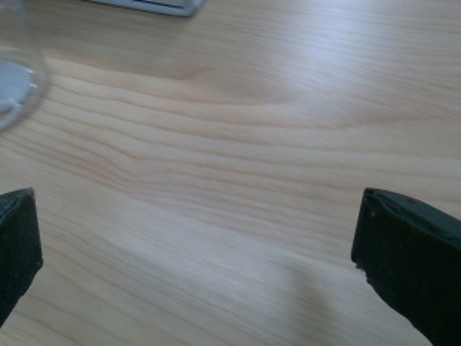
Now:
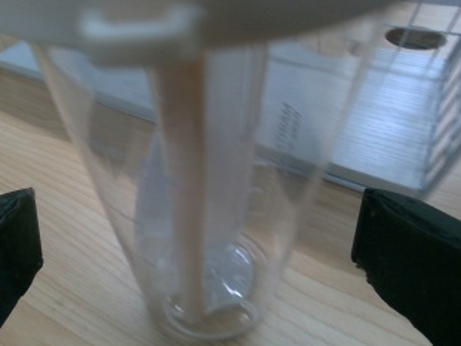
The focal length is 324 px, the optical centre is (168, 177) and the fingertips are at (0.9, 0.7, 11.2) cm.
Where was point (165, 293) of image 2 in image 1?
out of view
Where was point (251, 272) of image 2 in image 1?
[30, 85]
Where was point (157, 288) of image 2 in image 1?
out of view
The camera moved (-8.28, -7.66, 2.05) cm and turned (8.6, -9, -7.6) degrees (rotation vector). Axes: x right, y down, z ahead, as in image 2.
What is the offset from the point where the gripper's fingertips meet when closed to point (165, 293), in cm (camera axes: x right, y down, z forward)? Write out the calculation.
In image 1: out of view, so can't triangulate
Depth by eye ~ 15.6 cm
Right of the camera = (x - centre x) * depth / focal length = (165 - 168) * 15.6 / 324 = -0.1 cm
Down from the camera = (y - centre y) * depth / focal length = (293 - 177) * 15.6 / 324 = 5.6 cm
Offset = (right, down, depth) - fingertips = (-0.1, 5.6, 15.6) - (0.9, 0.7, 11.2) = (-1.0, 4.9, 4.4) cm
If I closed now, would that point be between the fingertips? no
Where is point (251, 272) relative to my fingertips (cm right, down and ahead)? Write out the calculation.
In image 1: (30, 85)
Lens distortion: small
Corrected for the turn = (30, 85) rotated by (-8.6, 9, 7.6) degrees = (99, 126)
Shift in x = 99 - 251 = -152 px
Pixels from centre = 99 - 168 = -69 px
Depth = (focal length * move right - pixels from centre * move ahead) / shift = (324 * (-8.28) - (-69) * 2.05) / (-152) = (-2682.72 - (-141.45)) / (-152) = -2541.27 / (-152) = 16.7 cm
Right of the camera = (x - centre x) * depth / focal length = (251 - 168) * 16.7 / 324 = 4.3 cm
Down from the camera = (y - centre y) * depth / focal length = (272 - 177) * 16.7 / 324 = 4.9 cm
Offset = (right, down, depth) - fingertips = (4.3, 4.9, 16.7) - (0.9, 0.7, 11.2) = (3.4, 4.2, 5.5) cm
If I closed now, would that point be between the fingertips? no
